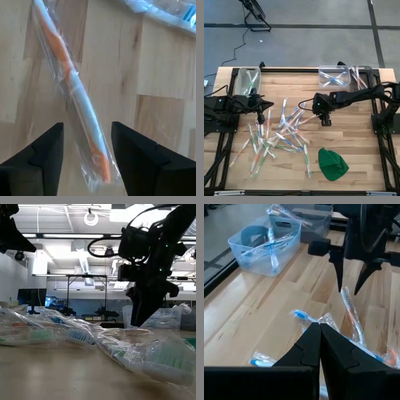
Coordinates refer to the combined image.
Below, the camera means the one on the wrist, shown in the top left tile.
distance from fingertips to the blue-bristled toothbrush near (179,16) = 11 cm
